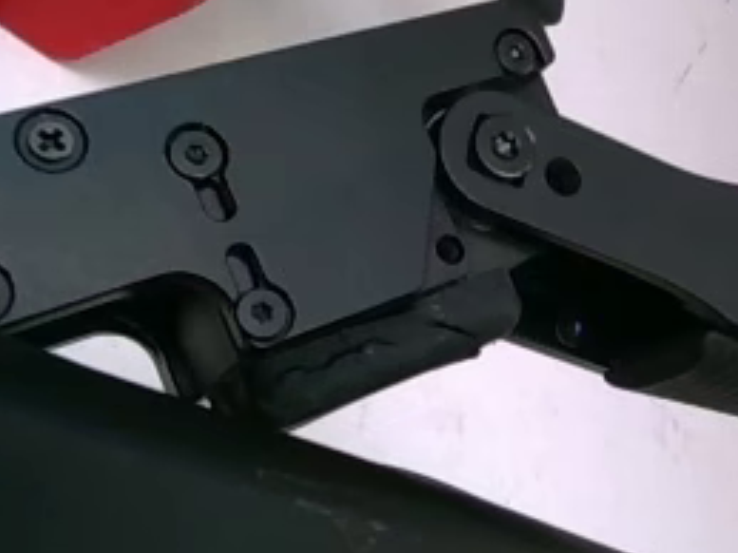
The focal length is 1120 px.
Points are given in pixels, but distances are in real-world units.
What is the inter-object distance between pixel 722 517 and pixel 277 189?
18.82 inches

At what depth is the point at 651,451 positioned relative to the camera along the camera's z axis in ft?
1.534

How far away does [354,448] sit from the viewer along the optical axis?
31.8 cm

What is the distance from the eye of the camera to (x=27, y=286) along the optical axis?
0.078 m

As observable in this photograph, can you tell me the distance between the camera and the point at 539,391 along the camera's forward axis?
405mm

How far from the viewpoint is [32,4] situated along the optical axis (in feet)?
0.825

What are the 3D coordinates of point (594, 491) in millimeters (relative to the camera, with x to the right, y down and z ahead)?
(86, 83, 421)

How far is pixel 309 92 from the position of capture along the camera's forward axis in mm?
89

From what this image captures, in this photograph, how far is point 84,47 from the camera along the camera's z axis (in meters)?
0.262

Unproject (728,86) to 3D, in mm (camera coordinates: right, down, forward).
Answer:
(221, -118, 670)

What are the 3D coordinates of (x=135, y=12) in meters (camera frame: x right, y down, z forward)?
(-0.048, -0.055, 0.250)

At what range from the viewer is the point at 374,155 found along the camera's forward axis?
90 mm

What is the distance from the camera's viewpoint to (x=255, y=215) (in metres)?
0.085
